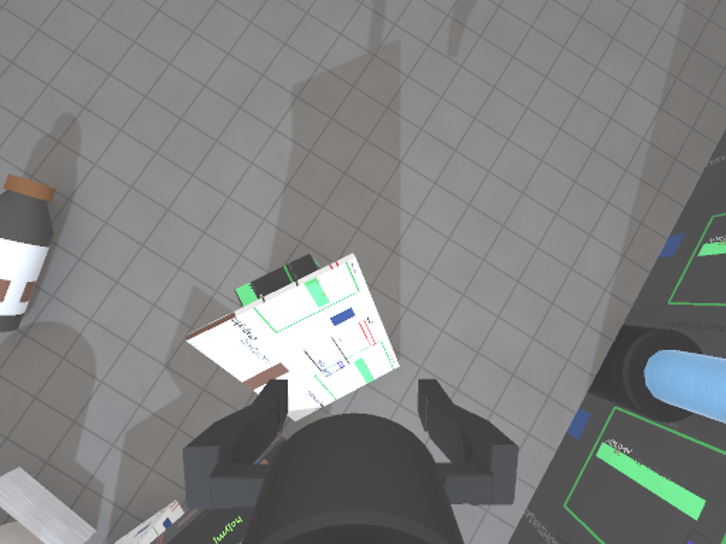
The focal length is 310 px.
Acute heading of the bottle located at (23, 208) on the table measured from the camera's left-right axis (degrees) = 74
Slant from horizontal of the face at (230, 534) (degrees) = 29
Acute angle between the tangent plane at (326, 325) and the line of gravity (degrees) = 42
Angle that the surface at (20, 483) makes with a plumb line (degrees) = 0
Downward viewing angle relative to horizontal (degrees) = 85
